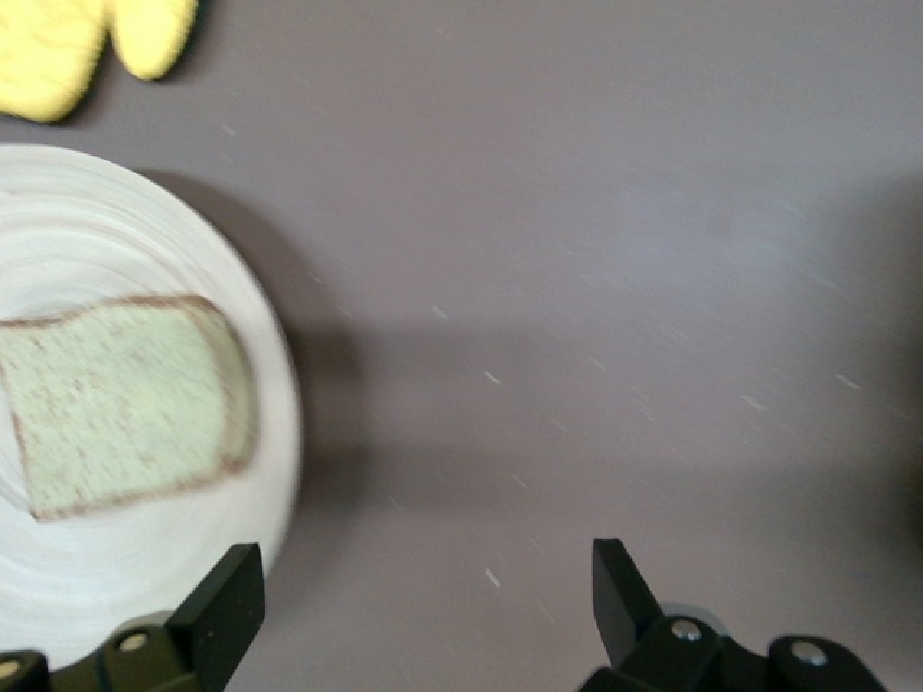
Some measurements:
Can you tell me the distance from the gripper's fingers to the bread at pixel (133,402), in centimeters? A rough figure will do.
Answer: 20
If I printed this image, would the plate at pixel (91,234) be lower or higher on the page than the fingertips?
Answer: higher
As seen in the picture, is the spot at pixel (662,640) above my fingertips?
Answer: no
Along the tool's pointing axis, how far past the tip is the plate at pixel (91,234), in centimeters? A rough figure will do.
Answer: 16
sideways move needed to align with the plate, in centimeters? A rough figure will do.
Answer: left: 20
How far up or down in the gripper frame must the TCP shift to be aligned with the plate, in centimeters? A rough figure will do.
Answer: up: 11
